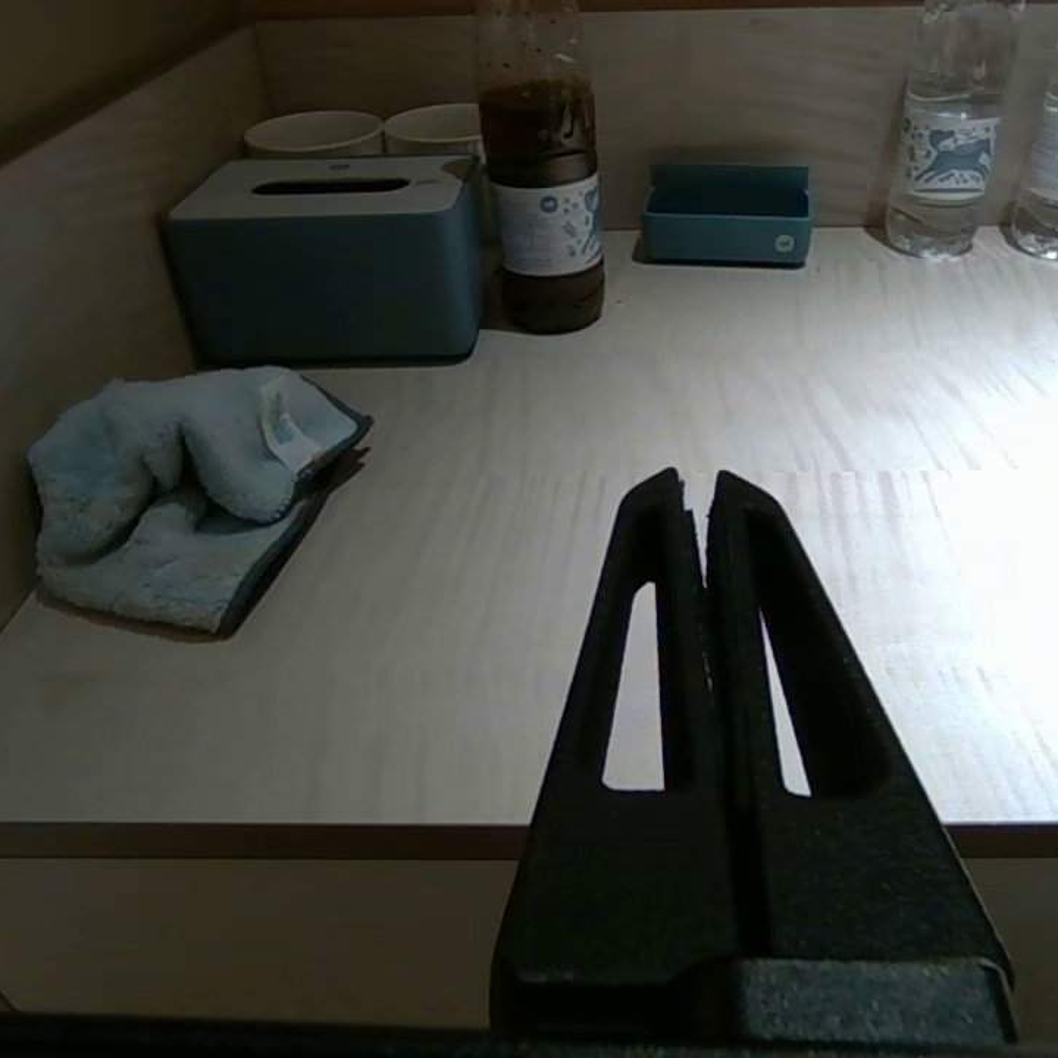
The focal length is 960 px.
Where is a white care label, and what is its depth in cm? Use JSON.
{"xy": [944, 149], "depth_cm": 61.7}
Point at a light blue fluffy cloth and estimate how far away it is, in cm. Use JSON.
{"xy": [180, 504], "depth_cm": 41.5}
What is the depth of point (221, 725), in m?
0.34
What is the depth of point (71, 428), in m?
0.41
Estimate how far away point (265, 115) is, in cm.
64.5
